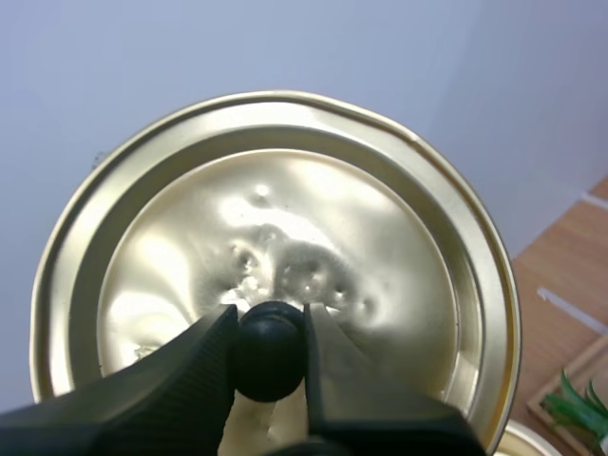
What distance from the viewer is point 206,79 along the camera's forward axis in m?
0.246

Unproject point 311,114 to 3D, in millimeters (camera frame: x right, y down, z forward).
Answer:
(0, -46, 150)

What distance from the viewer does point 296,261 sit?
0.512 ft

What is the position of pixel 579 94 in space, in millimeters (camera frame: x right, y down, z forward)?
(321, -158, 436)

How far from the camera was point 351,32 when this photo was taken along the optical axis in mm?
276

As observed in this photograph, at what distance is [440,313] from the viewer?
0.523ft

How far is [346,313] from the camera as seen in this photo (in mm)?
157

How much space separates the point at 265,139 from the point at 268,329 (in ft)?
0.264

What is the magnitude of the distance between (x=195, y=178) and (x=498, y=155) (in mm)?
375

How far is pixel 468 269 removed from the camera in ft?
0.502

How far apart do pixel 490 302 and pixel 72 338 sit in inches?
6.74

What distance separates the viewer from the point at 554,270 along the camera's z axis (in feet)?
1.644

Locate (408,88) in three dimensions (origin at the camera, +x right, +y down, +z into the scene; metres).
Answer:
(0.085, -0.121, 0.322)

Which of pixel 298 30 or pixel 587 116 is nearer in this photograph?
pixel 298 30

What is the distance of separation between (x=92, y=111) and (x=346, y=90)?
7.14 inches

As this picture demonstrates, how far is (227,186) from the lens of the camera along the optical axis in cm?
15.8

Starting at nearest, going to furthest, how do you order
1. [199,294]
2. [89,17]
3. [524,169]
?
[199,294] < [89,17] < [524,169]

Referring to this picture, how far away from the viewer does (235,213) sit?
15.7 centimetres

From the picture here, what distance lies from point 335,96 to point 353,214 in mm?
167

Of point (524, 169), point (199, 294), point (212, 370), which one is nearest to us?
point (212, 370)

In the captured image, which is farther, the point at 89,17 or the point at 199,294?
the point at 89,17

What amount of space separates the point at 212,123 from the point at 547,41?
0.386 metres
